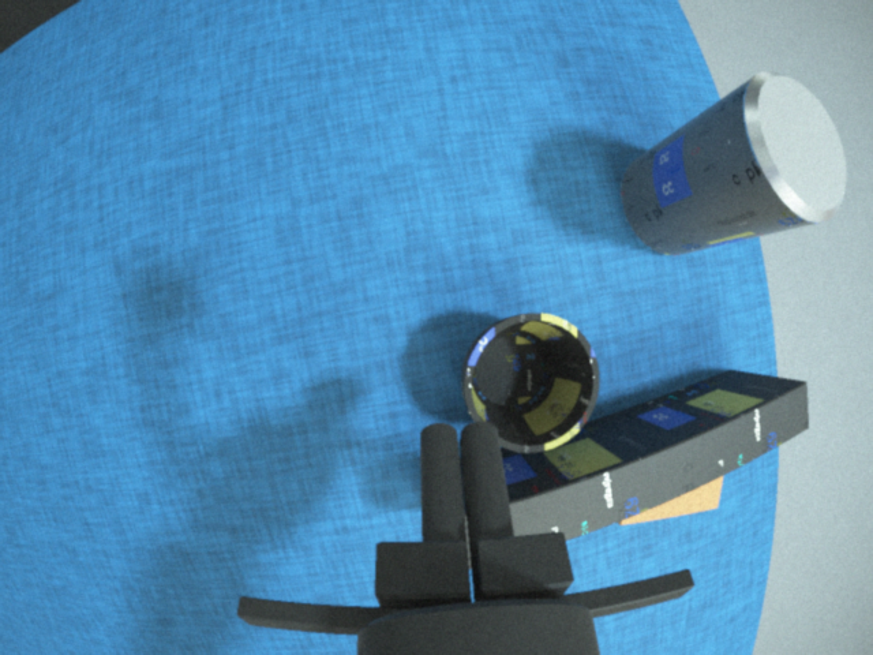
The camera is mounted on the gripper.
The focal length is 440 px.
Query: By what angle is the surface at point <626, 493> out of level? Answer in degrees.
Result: 0
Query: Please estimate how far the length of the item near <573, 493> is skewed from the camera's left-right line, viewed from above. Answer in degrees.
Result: 14
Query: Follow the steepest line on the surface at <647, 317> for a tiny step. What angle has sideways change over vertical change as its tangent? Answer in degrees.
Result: 90
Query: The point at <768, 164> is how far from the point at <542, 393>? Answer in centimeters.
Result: 15.9
